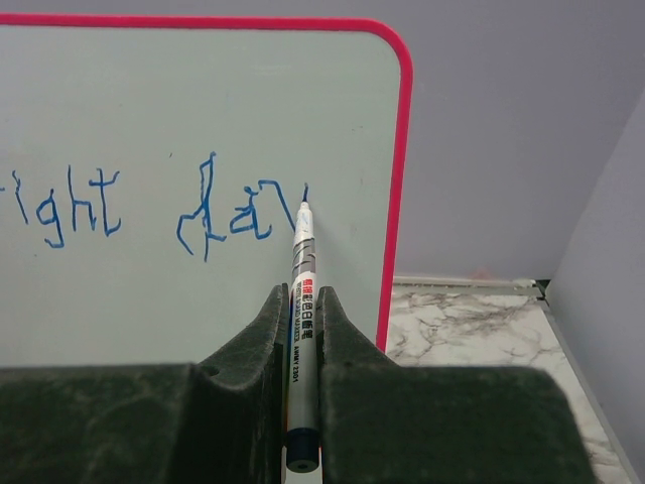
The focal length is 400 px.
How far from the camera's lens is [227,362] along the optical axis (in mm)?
82

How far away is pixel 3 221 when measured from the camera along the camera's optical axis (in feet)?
0.775

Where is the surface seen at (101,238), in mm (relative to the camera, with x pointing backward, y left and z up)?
(-230, 132, 4)

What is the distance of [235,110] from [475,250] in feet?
1.622

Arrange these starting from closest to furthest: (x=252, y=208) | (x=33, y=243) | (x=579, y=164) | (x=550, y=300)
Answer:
(x=252, y=208) < (x=33, y=243) < (x=579, y=164) < (x=550, y=300)

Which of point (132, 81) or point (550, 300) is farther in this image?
point (550, 300)

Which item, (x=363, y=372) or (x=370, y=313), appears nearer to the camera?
(x=363, y=372)

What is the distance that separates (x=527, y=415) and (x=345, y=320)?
8.1cm

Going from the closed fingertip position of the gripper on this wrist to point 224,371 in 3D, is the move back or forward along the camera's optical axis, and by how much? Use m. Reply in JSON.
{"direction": "back", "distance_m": 0.073}

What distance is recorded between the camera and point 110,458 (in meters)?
0.031

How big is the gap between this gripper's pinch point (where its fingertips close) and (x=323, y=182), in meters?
0.076

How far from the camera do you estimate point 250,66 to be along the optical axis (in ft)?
0.645

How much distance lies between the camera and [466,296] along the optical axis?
598 mm

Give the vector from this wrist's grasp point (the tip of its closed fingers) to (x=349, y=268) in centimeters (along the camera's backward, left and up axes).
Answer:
(-6.3, -1.8, 0.7)

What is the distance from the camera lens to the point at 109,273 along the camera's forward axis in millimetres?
234

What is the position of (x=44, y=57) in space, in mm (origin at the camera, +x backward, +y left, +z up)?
(-210, 151, 101)

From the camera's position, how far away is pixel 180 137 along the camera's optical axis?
210 mm

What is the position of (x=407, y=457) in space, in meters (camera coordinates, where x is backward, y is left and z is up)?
(-0.031, -0.006, -0.017)

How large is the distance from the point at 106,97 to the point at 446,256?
0.516 metres

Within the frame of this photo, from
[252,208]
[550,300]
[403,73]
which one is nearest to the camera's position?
[403,73]

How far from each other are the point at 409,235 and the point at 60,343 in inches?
18.05

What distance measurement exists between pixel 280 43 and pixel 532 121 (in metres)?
0.403

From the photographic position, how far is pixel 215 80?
0.200 m

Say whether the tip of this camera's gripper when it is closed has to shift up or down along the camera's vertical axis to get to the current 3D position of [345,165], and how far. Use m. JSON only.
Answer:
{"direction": "up", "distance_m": 0.060}

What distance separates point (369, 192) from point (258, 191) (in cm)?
5.8

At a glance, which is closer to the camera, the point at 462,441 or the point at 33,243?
the point at 462,441

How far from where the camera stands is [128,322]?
0.240 m
